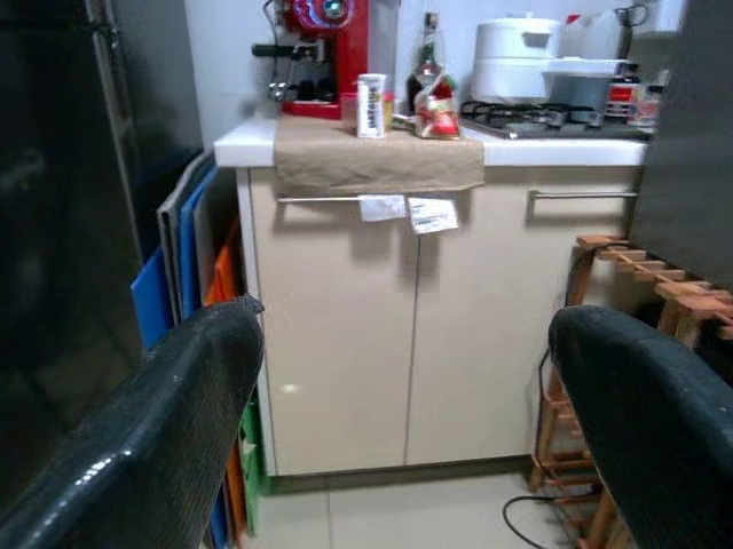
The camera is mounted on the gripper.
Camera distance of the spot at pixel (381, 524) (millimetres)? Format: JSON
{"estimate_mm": 997}
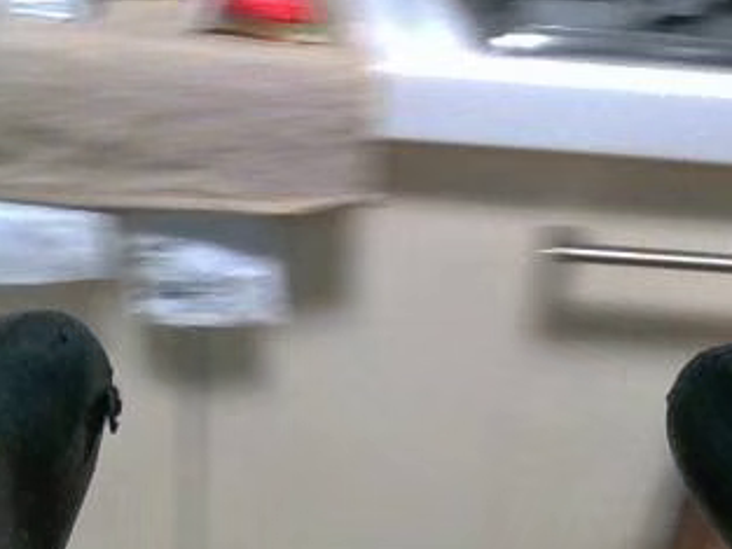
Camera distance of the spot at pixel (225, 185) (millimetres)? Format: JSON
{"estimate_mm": 468}
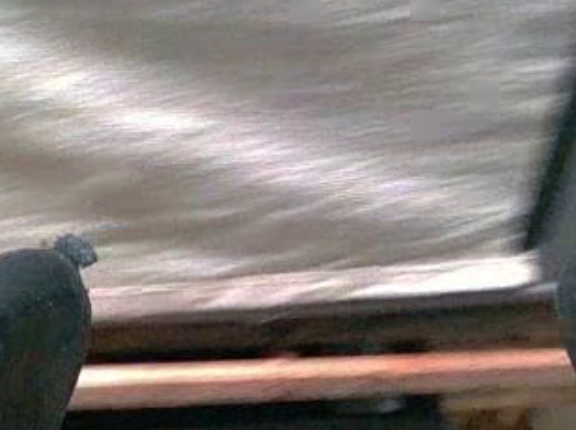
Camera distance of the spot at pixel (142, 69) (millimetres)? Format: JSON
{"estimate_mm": 220}
